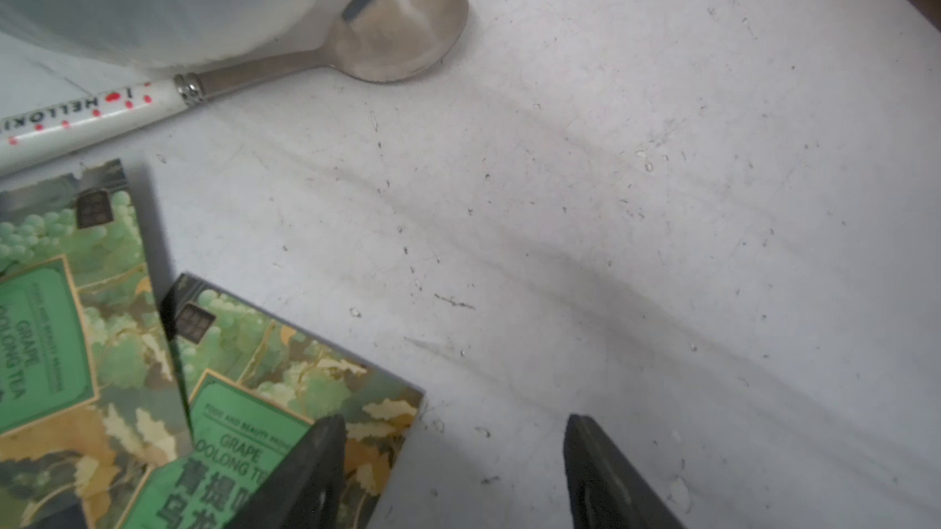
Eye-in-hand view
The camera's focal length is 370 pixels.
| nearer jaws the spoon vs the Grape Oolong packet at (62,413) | the Grape Oolong packet |
